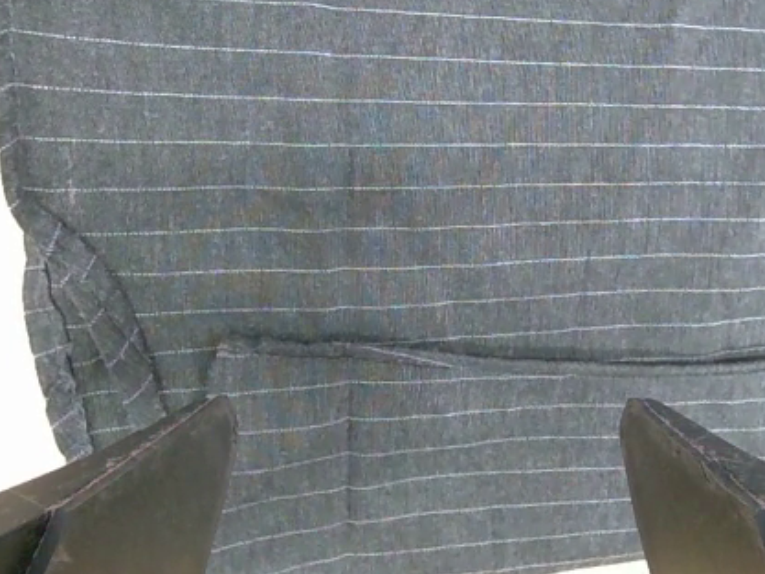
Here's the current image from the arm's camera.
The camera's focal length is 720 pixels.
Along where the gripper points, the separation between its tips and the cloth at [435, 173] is 0.088 meters.
